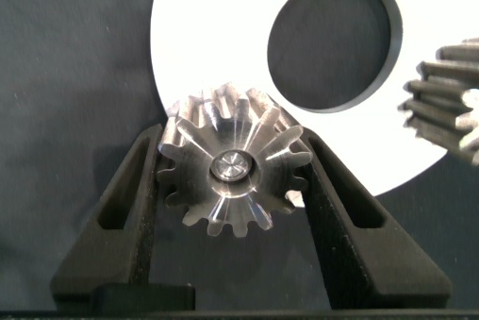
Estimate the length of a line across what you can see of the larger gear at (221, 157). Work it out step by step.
True size ≈ 4.8 cm
Edges: (163, 136), (303, 188)
Size in pixels = √((303 − 163)² + (188 − 136)²) = 149 px
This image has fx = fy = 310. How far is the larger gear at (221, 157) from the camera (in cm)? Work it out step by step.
Distance = focal length × true size / size in pixels = 310 × 4.8 / 149 = 10.0 cm
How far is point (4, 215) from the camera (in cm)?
15.7
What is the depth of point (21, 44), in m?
0.129
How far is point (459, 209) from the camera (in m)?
0.150
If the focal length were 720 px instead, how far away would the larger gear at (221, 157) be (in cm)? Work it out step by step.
Distance = focal length × true size / size in pixels = 720 × 4.8 / 149 = 23.2 cm
